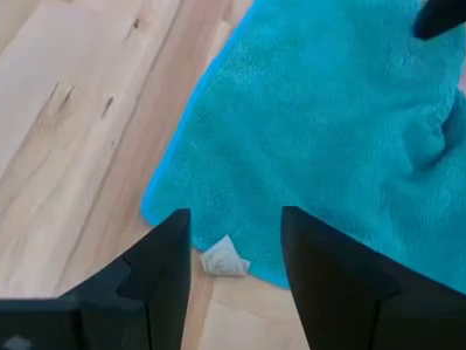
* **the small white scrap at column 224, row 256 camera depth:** 20.7 cm.
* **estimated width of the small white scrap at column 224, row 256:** 1.8 cm.
